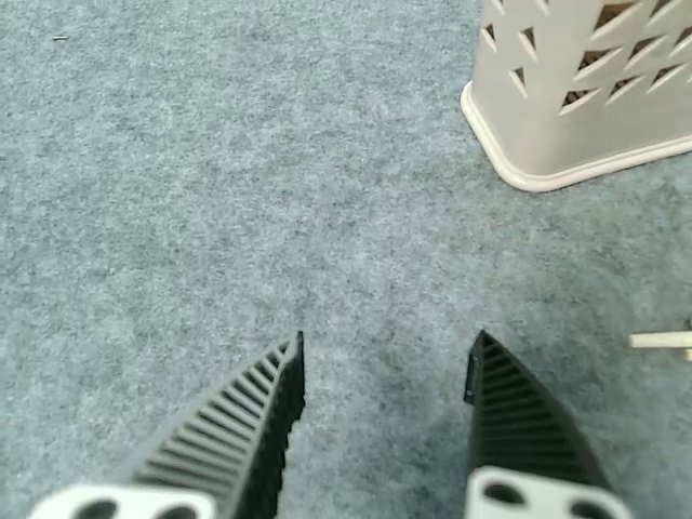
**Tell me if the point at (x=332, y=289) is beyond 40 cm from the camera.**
no

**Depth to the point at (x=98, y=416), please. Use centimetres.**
16.2 cm

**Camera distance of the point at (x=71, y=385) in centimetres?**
16.6 cm

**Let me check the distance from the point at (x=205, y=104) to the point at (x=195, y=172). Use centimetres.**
3.5 cm

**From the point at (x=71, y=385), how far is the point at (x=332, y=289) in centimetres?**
9.3 cm

